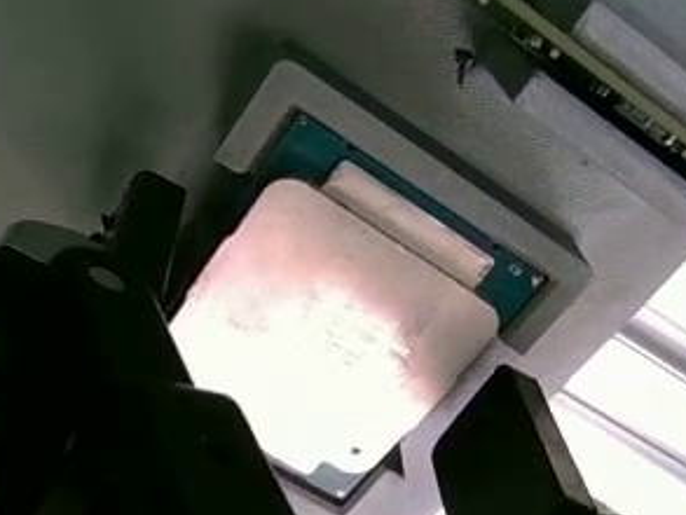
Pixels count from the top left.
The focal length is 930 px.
How far is it from the spot at column 251, row 417 over to the spot at column 478, row 420?
(a) 0.037 m
(b) 0.080 m

(a)

Which is nearer to us in this shot, the spot at column 172, row 368 or the spot at column 410, row 158?
(a) the spot at column 172, row 368
(b) the spot at column 410, row 158

(a)

What is the Euclidean distance between the spot at column 172, row 368 and the spot at column 415, row 261?
(a) 0.048 m
(b) 0.082 m
(c) 0.028 m

(a)

Tell me how far into the scene the spot at column 251, row 417 sits, measured from the camera.
(a) 0.107 m
(b) 0.151 m

(b)

Range to the spot at column 415, row 261?
(a) 0.093 m
(b) 0.139 m

(b)

Measure how far the spot at column 546, row 490 and the spot at column 410, row 158 are from each other.
(a) 0.093 m
(b) 0.169 m
(c) 0.309 m
(d) 0.051 m

(d)

